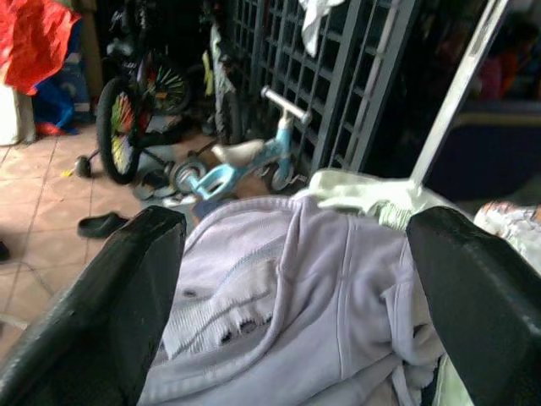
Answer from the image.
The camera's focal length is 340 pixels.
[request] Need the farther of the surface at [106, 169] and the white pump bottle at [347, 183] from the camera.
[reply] No white pump bottle in this image.
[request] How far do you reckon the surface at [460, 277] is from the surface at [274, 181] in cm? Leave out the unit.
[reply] 137
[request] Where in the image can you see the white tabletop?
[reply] Not found.
